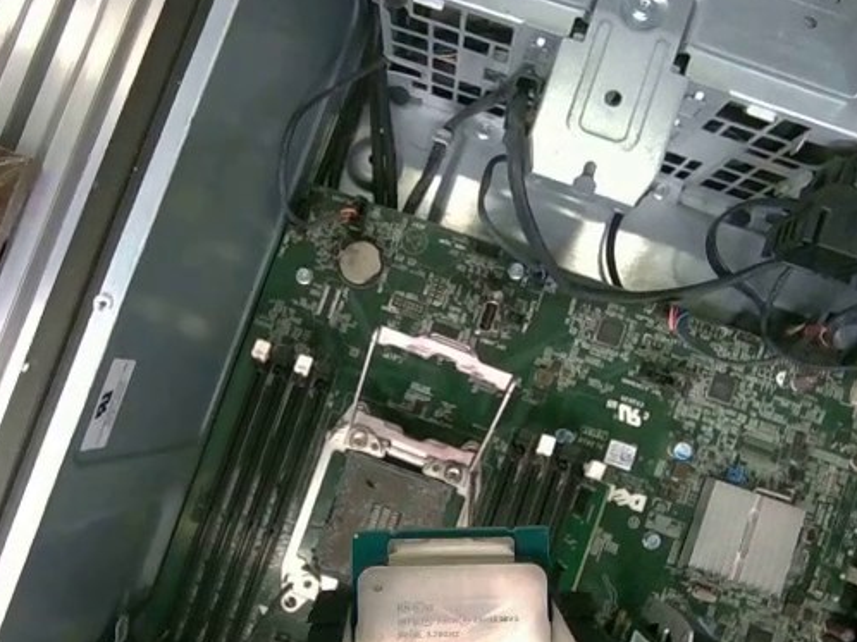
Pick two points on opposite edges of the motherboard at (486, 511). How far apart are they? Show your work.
Real span: about 30.8 cm
Opposite edges: (215, 419), (852, 637)
Span in pixels = sqrt((852 - 215)^2 + (637 - 419)^2) = 673 px
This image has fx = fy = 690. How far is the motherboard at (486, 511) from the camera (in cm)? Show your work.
Depth = focal length * real span / span in pixels = 690 * 30.8 / 673 = 31.6 cm
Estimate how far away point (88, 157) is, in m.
0.362
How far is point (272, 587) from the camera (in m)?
0.317
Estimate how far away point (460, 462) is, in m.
0.313
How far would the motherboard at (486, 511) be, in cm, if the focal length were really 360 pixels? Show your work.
Depth = focal length * real span / span in pixels = 360 * 30.8 / 673 = 16.5 cm
